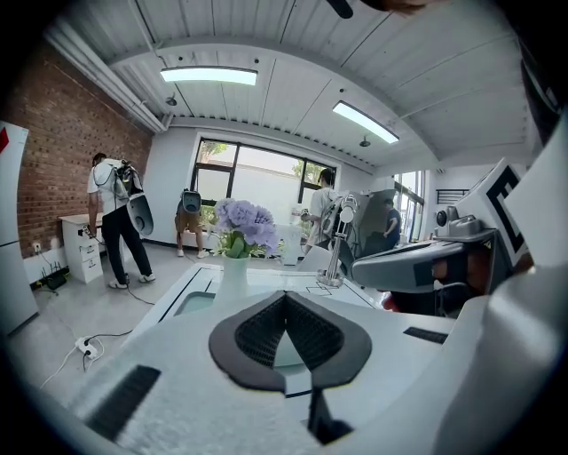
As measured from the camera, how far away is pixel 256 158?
2.904 meters

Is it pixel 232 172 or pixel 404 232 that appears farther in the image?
pixel 404 232

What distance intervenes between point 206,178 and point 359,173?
3.964 m

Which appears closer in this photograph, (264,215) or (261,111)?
(264,215)

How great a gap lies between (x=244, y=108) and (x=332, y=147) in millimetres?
2152

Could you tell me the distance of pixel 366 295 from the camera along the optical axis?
1.674 ft

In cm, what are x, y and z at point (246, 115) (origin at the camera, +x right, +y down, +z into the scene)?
(-72.5, -212.3, 210.5)

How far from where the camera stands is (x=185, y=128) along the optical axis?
212.8 centimetres

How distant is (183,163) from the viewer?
7.390ft

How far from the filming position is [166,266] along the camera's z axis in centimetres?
172.5

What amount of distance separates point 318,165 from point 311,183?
532mm

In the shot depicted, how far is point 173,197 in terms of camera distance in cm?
229.5

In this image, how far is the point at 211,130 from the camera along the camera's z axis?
2.299 m

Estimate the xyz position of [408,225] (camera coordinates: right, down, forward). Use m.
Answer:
(5.546, -0.001, 4.706)

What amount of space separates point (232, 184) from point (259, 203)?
0.740 m

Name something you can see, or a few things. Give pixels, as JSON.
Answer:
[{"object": "potted flower", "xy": [237, 235]}]

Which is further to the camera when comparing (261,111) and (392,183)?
(392,183)

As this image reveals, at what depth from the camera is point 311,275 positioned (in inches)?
26.86
